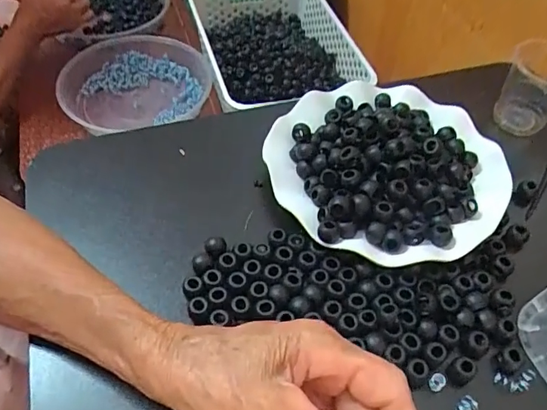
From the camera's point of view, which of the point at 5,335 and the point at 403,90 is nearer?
the point at 403,90

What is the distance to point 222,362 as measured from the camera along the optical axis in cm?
21.6

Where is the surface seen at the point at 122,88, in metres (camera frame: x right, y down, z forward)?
(-0.258, -0.200, 0.814)

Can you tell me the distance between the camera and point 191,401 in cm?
21.0

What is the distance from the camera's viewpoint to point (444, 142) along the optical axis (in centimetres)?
35.9

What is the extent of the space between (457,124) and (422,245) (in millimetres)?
130

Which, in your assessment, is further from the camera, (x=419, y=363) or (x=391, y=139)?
(x=391, y=139)

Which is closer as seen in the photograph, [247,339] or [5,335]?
[247,339]

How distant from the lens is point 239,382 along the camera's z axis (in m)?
0.21

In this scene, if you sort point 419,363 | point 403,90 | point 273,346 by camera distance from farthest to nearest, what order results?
point 403,90
point 419,363
point 273,346

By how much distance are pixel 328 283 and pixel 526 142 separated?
0.25m

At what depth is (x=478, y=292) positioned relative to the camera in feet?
1.04

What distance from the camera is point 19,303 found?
0.27m

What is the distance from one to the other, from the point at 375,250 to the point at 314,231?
0.04 meters

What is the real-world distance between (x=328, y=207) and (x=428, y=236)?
72 mm

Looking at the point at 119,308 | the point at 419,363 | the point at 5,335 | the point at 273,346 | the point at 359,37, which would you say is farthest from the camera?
the point at 5,335

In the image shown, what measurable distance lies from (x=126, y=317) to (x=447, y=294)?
0.651 feet

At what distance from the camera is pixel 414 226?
329 mm

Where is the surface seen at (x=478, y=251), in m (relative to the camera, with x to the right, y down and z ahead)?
(0.143, 0.032, 0.331)

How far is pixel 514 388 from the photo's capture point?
28.9 centimetres

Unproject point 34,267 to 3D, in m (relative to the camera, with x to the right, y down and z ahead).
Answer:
(-0.142, 0.037, 0.282)

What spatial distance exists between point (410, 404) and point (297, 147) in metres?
0.21

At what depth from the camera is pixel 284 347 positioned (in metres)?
0.22
